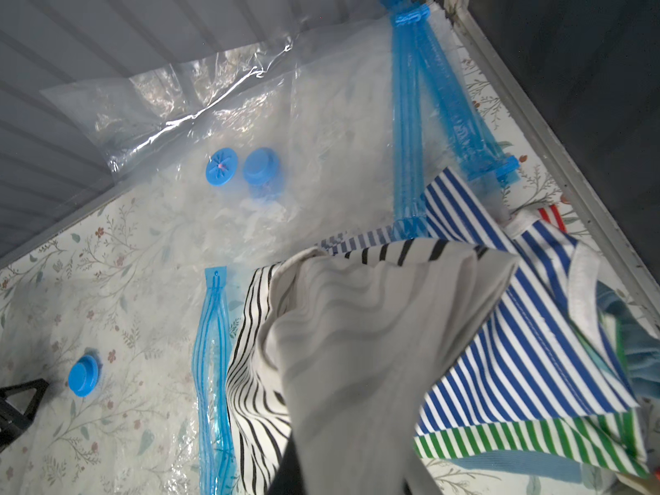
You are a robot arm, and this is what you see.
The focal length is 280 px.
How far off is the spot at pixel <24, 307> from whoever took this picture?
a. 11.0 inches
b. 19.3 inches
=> b. 19.3 inches
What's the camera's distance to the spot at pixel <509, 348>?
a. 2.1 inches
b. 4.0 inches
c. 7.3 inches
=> c. 7.3 inches
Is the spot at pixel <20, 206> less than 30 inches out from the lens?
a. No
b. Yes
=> b. Yes
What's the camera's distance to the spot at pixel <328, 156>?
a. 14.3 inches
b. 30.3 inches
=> a. 14.3 inches
